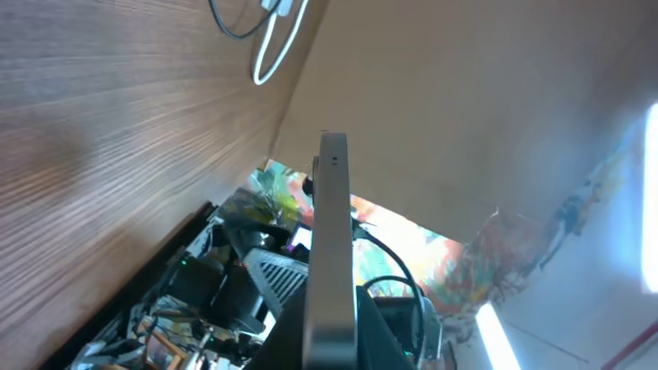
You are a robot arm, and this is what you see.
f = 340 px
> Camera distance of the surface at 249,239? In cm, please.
34.6 cm
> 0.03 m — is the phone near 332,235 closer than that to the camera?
nope
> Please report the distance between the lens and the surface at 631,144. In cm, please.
223.2 cm
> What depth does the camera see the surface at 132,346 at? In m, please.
0.397 m
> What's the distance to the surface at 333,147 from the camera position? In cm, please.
11.1 cm
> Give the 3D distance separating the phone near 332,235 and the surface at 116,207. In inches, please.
11.7 in
